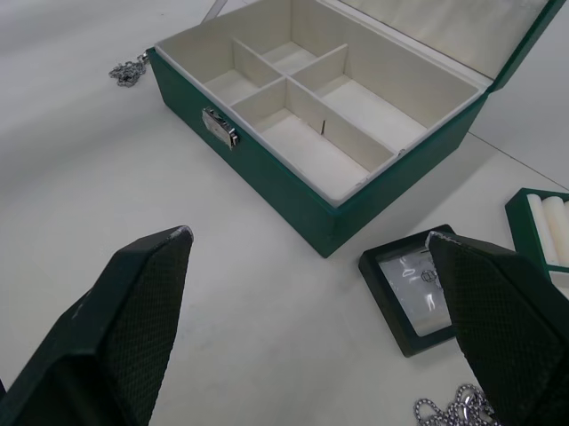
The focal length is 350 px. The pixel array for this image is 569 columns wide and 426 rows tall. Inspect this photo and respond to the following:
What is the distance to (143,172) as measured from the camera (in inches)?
11.34

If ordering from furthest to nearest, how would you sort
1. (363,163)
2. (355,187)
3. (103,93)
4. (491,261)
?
1. (103,93)
2. (363,163)
3. (355,187)
4. (491,261)

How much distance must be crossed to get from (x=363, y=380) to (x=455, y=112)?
0.616 ft

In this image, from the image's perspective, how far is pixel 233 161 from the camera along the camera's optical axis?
10.91 inches

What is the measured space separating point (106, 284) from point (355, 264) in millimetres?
198

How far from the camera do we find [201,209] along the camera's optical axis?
268mm

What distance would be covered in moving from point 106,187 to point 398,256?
9.09 inches

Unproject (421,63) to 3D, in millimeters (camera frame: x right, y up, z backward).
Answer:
(113, 121, -280)

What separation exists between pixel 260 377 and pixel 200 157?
181 millimetres

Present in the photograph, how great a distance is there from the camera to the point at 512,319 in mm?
67

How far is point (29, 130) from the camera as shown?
0.314 metres

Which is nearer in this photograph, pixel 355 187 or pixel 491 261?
pixel 491 261

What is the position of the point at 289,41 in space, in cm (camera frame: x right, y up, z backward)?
(0.6, 18.9, -38.2)

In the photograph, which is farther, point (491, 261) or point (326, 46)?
point (326, 46)

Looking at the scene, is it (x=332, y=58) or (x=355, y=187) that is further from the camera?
(x=332, y=58)

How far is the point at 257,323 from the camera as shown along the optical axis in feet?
0.724

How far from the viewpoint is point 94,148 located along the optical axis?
0.302 meters

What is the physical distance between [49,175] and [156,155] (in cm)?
8.8

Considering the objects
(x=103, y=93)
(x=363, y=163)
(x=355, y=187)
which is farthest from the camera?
(x=103, y=93)

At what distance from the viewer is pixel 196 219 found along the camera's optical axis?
0.864 ft

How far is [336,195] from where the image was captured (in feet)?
0.878

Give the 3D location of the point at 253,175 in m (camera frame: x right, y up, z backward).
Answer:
(-0.022, 0.027, -0.260)

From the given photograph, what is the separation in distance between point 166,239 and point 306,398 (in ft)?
0.512
